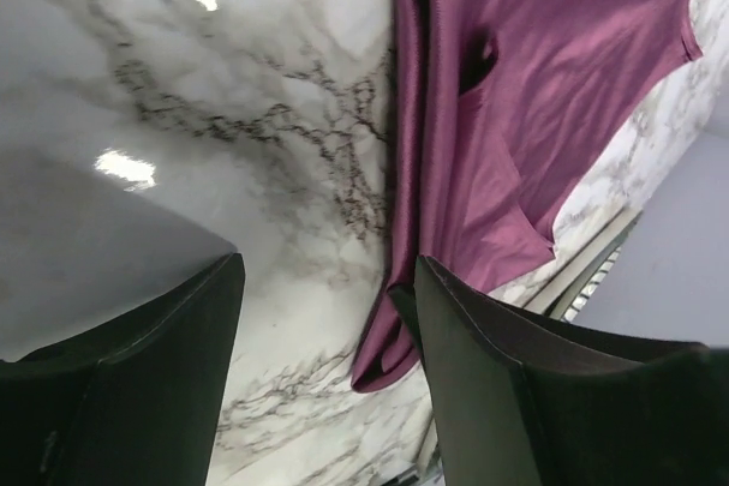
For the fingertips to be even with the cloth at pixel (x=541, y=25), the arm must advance 4 in.
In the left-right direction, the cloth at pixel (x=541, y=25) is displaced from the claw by 3 in to the right.
